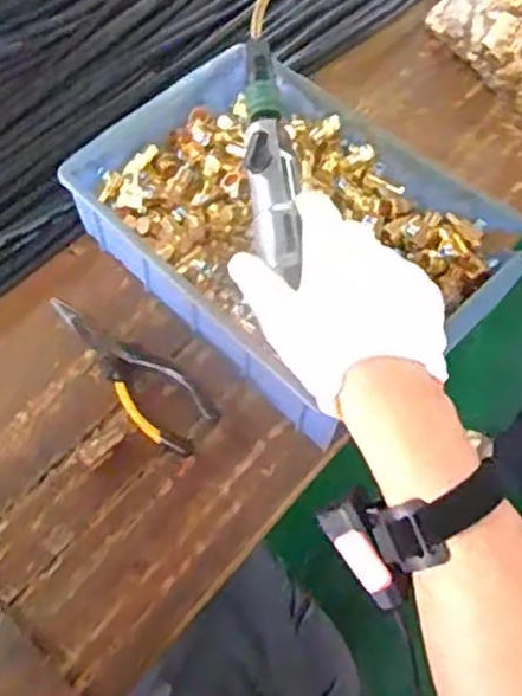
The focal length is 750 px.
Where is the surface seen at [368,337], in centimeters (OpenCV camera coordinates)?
(6.5, -0.7, 45.8)

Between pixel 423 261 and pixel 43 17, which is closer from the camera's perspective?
pixel 423 261

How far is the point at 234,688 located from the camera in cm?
63.2

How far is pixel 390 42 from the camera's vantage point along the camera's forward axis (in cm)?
73.2

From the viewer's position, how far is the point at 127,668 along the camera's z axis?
1.592ft

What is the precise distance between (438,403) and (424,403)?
12 millimetres

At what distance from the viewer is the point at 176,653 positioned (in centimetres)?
66.5

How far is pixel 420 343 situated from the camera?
46.2 cm

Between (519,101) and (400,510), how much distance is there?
0.44m

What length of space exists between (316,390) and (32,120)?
395mm

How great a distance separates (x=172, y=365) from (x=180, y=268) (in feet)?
0.25

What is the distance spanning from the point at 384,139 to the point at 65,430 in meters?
0.33

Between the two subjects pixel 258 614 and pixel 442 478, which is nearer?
pixel 442 478

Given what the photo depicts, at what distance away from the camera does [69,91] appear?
2.236 feet

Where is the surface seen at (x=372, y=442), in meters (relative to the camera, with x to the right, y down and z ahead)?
(0.063, 0.053, 0.432)

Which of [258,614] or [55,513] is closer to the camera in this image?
[55,513]

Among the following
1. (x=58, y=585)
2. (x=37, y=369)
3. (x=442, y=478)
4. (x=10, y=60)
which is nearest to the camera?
(x=442, y=478)

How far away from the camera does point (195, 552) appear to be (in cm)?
51.3

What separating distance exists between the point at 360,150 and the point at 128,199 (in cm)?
18.3

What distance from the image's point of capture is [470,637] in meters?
0.43

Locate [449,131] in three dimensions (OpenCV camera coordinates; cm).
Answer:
(17.2, -19.8, 68.3)

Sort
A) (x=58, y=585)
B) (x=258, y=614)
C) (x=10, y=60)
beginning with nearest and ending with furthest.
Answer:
(x=58, y=585) → (x=10, y=60) → (x=258, y=614)

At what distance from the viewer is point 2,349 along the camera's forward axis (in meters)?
0.57
